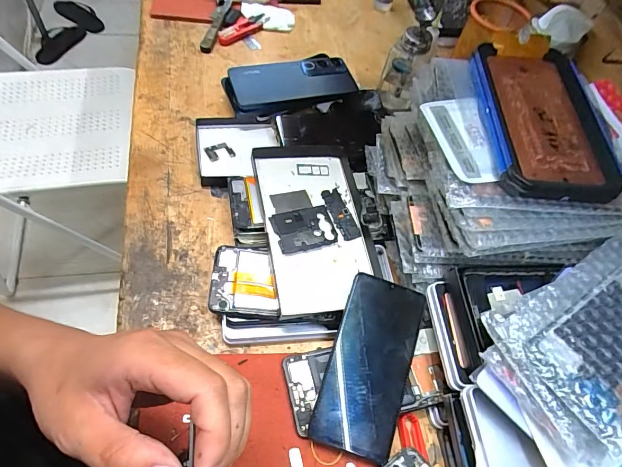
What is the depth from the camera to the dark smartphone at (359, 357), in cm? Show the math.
Opposite edges: (397, 283), (345, 452)
Actual size parallel to the image plane ≈ 15.8 cm
Size in pixels = sqrt((397 - 345)^2 + (452 - 283)^2) = 177 px
Focal length ≈ 390 px
Distance from the camera = focal length * actual size / size in pixels = 390 * 15.8 / 177 = 34.8 cm
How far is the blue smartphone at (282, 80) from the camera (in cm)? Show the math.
Opposite edges: (225, 94), (352, 76)
Actual size parallel to the image plane ≈ 17.1 cm
Size in pixels = sqrt((352 - 225)^2 + (94 - 76)^2) = 128 px
Distance from the camera = focal length * actual size / size in pixels = 390 * 17.1 / 128 = 52.1 cm
